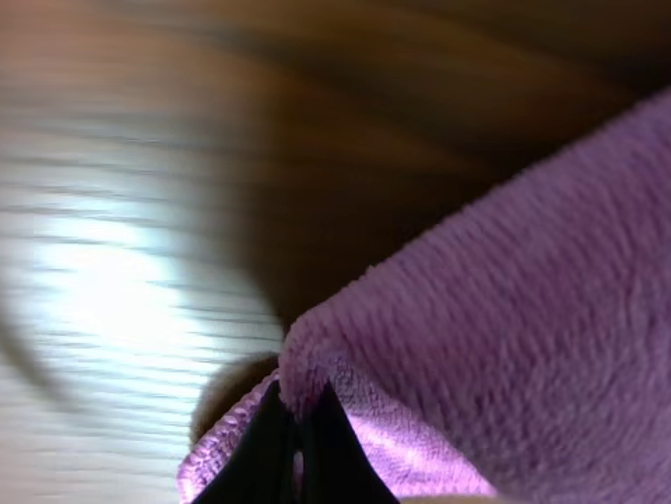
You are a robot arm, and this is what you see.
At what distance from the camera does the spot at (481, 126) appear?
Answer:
Around 9 centimetres
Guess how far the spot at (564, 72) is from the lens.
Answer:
Around 9 centimetres
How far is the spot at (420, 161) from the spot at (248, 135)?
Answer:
Around 3 centimetres
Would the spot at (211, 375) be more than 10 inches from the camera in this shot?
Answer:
Nope
